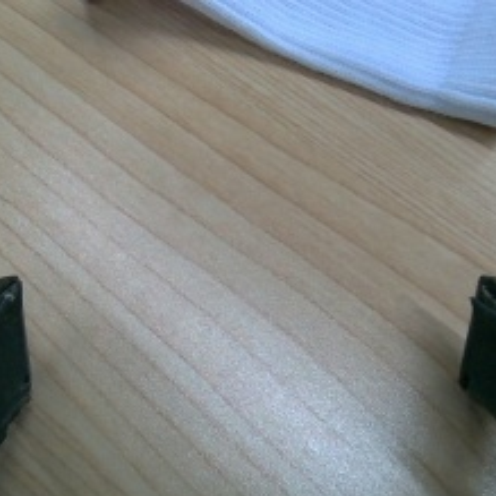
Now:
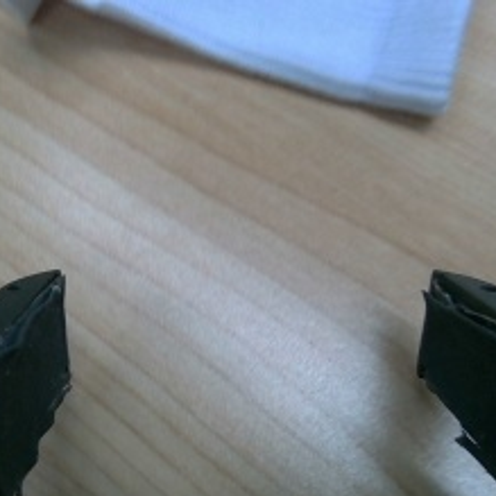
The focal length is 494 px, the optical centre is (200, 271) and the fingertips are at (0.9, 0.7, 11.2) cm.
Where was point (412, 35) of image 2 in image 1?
[487, 48]
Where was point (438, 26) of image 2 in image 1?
out of view
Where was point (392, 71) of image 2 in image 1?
[466, 80]
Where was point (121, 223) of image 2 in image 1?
[172, 204]
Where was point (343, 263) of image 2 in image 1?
[406, 269]
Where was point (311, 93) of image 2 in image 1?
[377, 96]
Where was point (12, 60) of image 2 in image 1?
[67, 35]
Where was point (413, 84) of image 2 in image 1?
[487, 95]
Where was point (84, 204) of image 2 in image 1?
[134, 182]
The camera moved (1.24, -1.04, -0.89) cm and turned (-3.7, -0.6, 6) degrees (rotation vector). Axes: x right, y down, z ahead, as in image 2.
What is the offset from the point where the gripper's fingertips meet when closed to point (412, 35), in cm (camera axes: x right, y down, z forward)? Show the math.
Match in image 1: (487, 48)
Lens distortion: small
Without the rotation = (487, 48) rotated by (3.7, 0.6, -6) degrees = (476, -24)
Disparity in x = 476 - 412 = 64 px
Pixels from centre = 476 - 200 = 276 px
Depth = (focal length · move right - pixels from centre · move ahead) / disparity = (494 · 1.24 - 276 · (-0.89)) / 64 = (612.56 - (-245.64)) / 64 = 858.2 / 64 = 13.4 cm
Right of the camera = (x - centre x) · depth / focal length = (412 - 200) · 13.4 / 494 = 5.8 cm
Down from the camera = (y - centre y) · depth / focal length = (35 - 271) · 13.4 / 494 = -6.4 cm
From the fingertips = (right, down, depth) - fingertips = (5.8, -6.4, 13.4) - (0.9, 0.7, 11.2) = (4.9, -7.1, 2.2) cm
Would the fingertips close on that exact spot? no
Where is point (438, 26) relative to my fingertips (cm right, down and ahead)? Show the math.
Match in image 1: out of view, so can't triangulate
Depth by eye ≈ 13.4 cm
Right of the camera = (x - centre x) · depth / focal length = (438 - 200) · 13.4 / 494 = 6.5 cm
Down from the camera = (y - centre y) · depth / focal length = (26 - 271) · 13.4 / 494 = -6.6 cm
From the fingertips = (right, down, depth) - fingertips = (6.5, -6.6, 13.4) - (0.9, 0.7, 11.2) = (5.6, -7.3, 2.2) cm
Would the fingertips close on that exact spot? no
